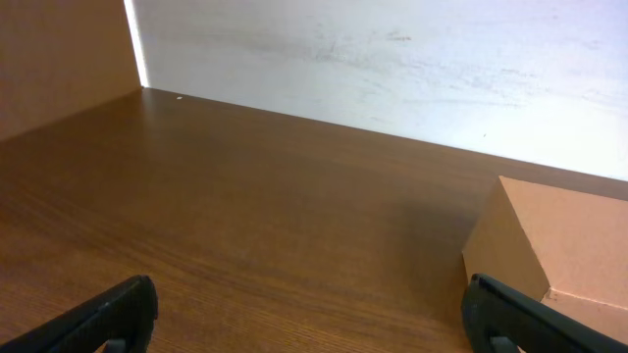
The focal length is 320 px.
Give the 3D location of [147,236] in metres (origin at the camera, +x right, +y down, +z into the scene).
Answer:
(-0.174, 0.061, 0.329)

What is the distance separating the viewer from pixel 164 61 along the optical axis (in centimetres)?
65.7

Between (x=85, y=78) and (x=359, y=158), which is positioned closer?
(x=359, y=158)

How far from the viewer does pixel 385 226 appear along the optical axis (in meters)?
0.379

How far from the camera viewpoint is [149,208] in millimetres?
367

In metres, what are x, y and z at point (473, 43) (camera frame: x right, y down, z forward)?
(0.245, -0.208, 0.490)

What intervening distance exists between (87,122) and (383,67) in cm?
51.4

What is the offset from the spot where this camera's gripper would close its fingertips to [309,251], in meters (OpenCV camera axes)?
(-0.005, 0.043, 0.239)

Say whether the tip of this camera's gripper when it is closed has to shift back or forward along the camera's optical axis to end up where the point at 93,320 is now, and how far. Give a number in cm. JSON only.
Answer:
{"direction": "back", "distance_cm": 2.7}

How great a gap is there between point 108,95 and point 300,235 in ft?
1.719

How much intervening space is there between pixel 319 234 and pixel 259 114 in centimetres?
35.4

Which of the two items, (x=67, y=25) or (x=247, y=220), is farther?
(x=67, y=25)

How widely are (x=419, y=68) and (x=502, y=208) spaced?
13.11 inches

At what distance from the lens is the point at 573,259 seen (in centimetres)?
20.9

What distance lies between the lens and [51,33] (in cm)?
49.9

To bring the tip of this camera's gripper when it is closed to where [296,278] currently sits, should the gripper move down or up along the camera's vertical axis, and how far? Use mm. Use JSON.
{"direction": "down", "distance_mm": 62}

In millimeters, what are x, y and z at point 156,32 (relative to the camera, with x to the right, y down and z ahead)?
(-317, -290, 630)

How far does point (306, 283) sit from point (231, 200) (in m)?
0.154

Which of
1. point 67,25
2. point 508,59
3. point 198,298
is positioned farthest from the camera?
point 67,25

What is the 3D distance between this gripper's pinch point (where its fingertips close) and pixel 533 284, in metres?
0.184

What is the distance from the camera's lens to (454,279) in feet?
1.045

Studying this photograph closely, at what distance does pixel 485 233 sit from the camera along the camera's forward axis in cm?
29.9

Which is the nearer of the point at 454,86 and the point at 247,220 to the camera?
the point at 247,220

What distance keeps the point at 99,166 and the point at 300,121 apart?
341 millimetres

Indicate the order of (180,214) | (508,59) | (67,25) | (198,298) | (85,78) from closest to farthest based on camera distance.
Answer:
1. (198,298)
2. (180,214)
3. (508,59)
4. (67,25)
5. (85,78)

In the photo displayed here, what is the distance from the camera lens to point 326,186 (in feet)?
1.441

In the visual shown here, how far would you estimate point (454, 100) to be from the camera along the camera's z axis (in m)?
0.541
